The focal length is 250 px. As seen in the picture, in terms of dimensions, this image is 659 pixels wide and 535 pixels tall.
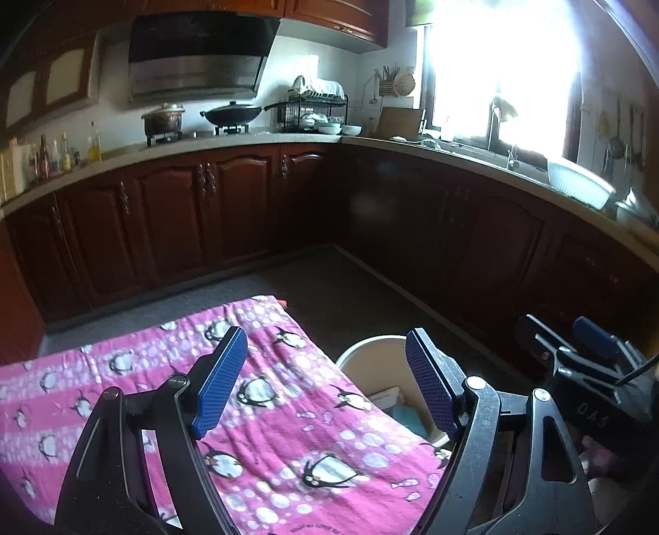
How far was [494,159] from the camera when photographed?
3.704ft

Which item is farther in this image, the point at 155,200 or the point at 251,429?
the point at 155,200

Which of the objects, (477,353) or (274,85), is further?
(274,85)

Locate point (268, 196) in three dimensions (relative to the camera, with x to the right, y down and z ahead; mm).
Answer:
(-313, -400, 1316)

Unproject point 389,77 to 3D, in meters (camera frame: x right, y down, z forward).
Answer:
(0.473, -1.451, 1.467)

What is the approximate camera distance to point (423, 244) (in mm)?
1153

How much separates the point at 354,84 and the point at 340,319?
1960 millimetres

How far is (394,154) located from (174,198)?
1.077 metres

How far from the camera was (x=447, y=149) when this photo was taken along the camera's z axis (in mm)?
1349

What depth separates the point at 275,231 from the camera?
1.452 metres

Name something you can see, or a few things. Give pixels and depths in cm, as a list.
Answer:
- pink penguin cloth (136, 371): 29.0 cm

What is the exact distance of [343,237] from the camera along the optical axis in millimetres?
1656

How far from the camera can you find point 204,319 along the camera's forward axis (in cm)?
40.6

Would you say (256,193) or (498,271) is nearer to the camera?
(498,271)

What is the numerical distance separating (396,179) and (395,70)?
1070 millimetres

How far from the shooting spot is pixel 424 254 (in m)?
1.163

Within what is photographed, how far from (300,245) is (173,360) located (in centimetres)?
132.4

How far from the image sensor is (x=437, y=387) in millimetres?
81
